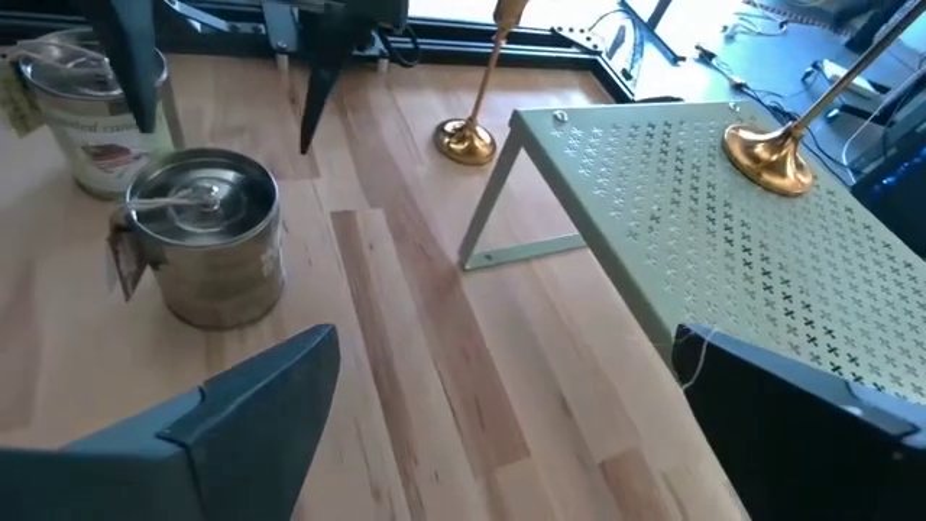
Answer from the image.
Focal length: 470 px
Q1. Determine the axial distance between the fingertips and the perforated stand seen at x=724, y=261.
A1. Estimated 13.4cm.

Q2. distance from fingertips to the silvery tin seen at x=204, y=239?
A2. Around 21.2cm, I'd say.

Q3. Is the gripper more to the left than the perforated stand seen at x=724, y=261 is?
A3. yes

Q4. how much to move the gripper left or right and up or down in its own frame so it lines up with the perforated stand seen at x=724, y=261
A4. The gripper should go 12.2cm to the right and 3.1cm down.

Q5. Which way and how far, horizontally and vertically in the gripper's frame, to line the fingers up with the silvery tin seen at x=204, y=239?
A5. To center the silvery tin seen at x=204, y=239 on the tool axis, the gripper moves 15.5cm to the left and 2.2cm down.

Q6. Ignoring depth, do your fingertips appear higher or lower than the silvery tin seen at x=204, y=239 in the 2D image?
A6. The fingertips are lower in the 2D image.

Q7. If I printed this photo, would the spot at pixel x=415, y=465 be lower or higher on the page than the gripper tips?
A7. The spot at pixel x=415, y=465 is lower in the photo.

